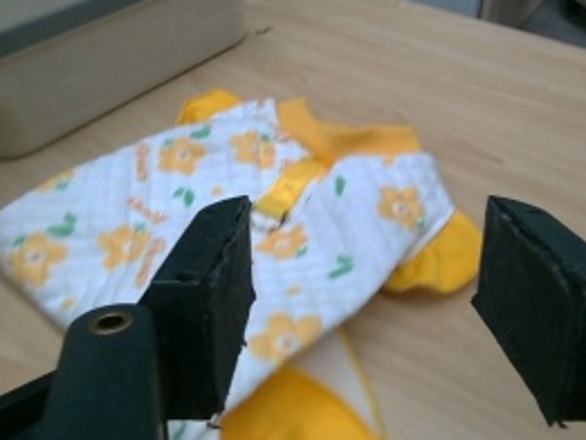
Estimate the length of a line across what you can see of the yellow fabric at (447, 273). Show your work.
Actual span ≈ 2.7 cm
Edge pixels: (423, 249), (461, 287)
Span in the image = √((461 − 423)² + (287 − 249)²) = 54 px
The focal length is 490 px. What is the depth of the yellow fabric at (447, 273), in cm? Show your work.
Depth = focal length × actual span / span in the image = 490 × 2.7 / 54 = 24.5 cm
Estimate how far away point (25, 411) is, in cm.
6.2
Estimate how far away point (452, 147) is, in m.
0.337
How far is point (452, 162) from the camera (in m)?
0.325
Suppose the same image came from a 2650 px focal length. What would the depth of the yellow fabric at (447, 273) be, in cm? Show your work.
Depth = focal length × actual span / span in the image = 2650 × 2.7 / 54 = 132.5 cm
